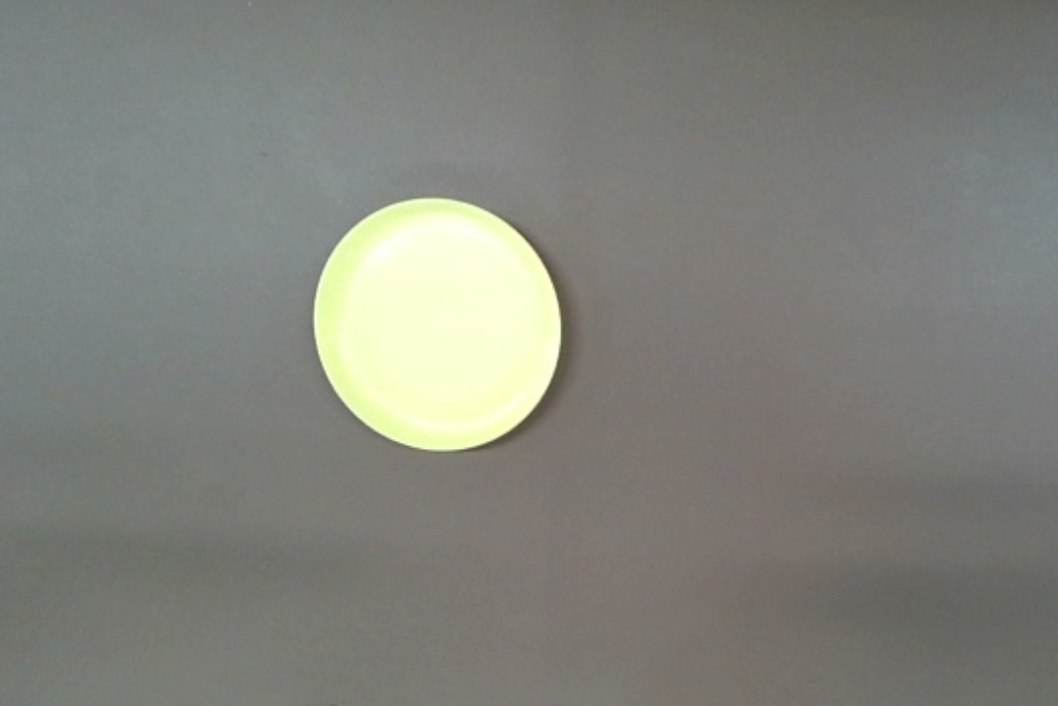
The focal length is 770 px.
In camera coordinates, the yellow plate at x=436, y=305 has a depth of 57.9 cm.
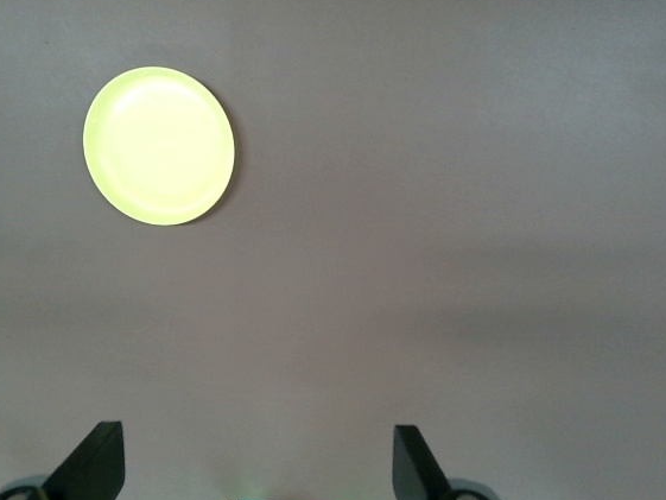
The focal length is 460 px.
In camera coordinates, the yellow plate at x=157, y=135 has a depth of 56.0 cm.
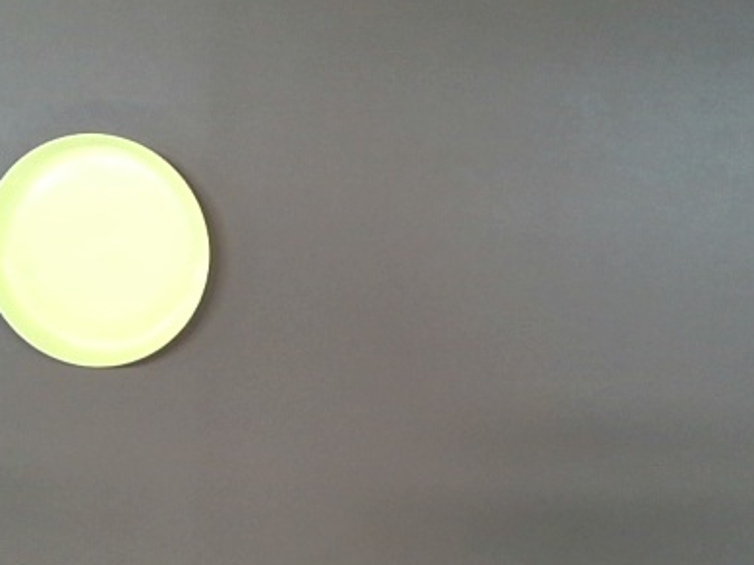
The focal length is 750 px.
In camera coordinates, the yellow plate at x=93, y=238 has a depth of 60.9 cm.
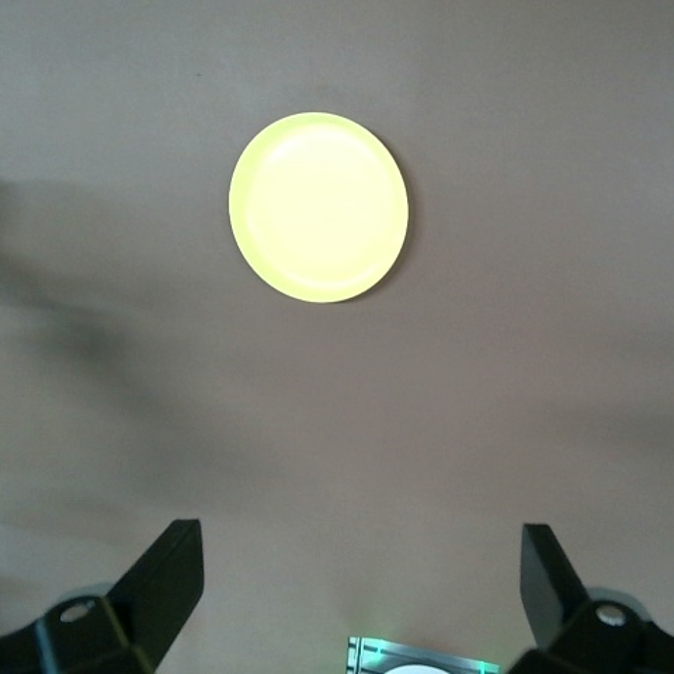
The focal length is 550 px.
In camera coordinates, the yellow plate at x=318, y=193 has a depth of 54.9 cm.
